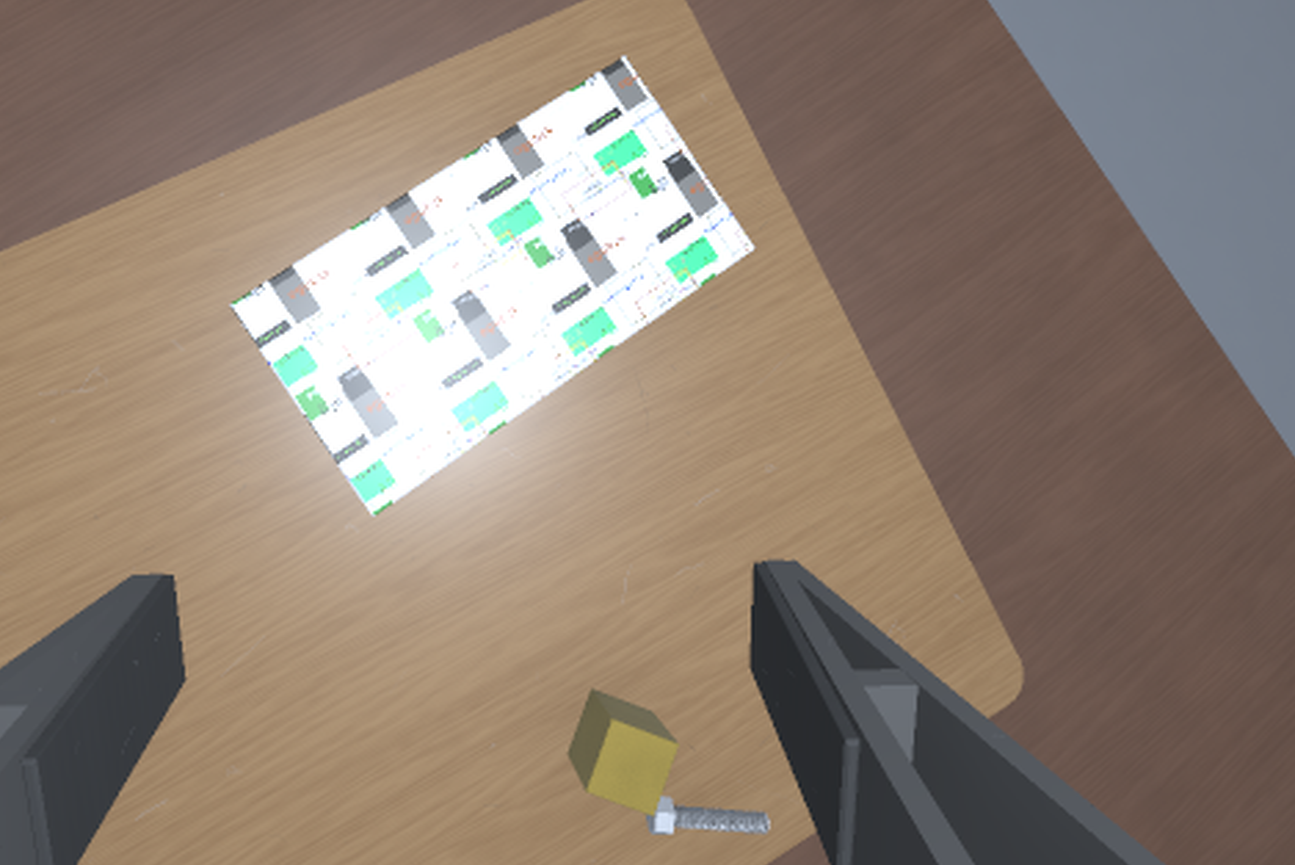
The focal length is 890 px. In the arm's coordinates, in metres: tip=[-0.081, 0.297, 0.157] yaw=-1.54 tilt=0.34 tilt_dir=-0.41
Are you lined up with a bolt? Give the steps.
Bolt: at (705, 819)
Going straight down, the gripper lands at: (419, 479)
Offset right in the image ~ 0.112 m
Offset up in the image ~ -0.138 m
Image right, in the arm's axes = (cos(yaw), sin(yaw)) = (cos(-1.54), sin(-1.54)) = (0.031, -1.000)
Image up, in the arm's axes = (-sin(yaw), cos(yaw)) = (1.000, 0.031)
Move = offset right * image right + offset up * image up = 0.112 * (0.031, -1.000) + (-0.138) * (1.000, 0.031) = (-0.135, -0.116) m
Goal = tip + move = (-0.081, 0.297) + (-0.135, -0.116) = (-0.216, 0.181) m
Length of the move = sqrt((-0.135)**2 + (-0.116)**2) = 0.178 m
Lined up (within 0.02 m)? 0.178 >= 0.02, so no
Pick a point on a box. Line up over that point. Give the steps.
Box: at (492, 283)
Going straight down, the gripper lands at: (419, 479)
Offset right in the image ~ 0.028 m
Offset up in the image ~ 0.077 m
Image right, in the arm's axes = (cos(yaw), sin(yaw)) = (cos(-1.54), sin(-1.54)) = (0.031, -1.000)
Image up, in the arm's axes = (-sin(yaw), cos(yaw)) = (1.000, 0.031)
Move = offset right * image right + offset up * image up = 0.028 * (0.031, -1.000) + 0.077 * (1.000, 0.031) = (0.078, -0.026) m
Goal = tip + move = (-0.081, 0.297) + (0.078, -0.026) = (-0.003, 0.271) m
Length of the move = sqrt(0.078**2 + (-0.026)**2) = 0.082 m
Already lined up (within 0.02 m)? 0.082 >= 0.02, so no
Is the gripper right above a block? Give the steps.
Block: at (622, 753)
Going straight down, the gripper lands at: (419, 479)
Offset right in the image ~ 0.072 m
Offset up in the image ~ -0.098 m
Image right, in the arm's axes = (cos(yaw), sin(yaw)) = (cos(-1.54), sin(-1.54)) = (0.031, -1.000)
Image up, in the arm's axes = (-sin(yaw), cos(yaw)) = (1.000, 0.031)
Move = offset right * image right + offset up * image up = 0.072 * (0.031, -1.000) + (-0.098) * (1.000, 0.031) = (-0.096, -0.075) m
Goal = tip + move = (-0.081, 0.297) + (-0.096, -0.075) = (-0.177, 0.222) m
Length of the move = sqrt((-0.096)**2 + (-0.075)**2) = 0.122 m
Lined up (within 0.02 m)? 0.122 >= 0.02, so no
